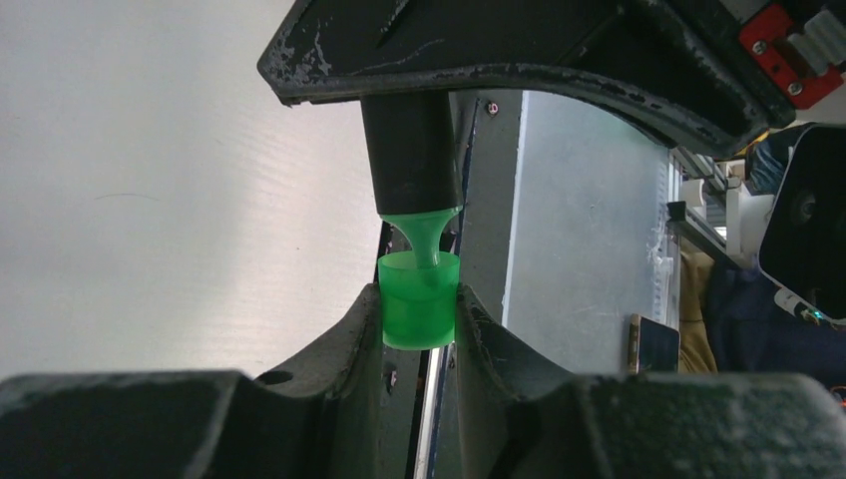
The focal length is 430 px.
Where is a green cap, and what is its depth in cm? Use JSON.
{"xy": [418, 289], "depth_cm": 13.4}
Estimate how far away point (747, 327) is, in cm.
85.5
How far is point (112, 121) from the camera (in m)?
0.167
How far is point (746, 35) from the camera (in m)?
0.077
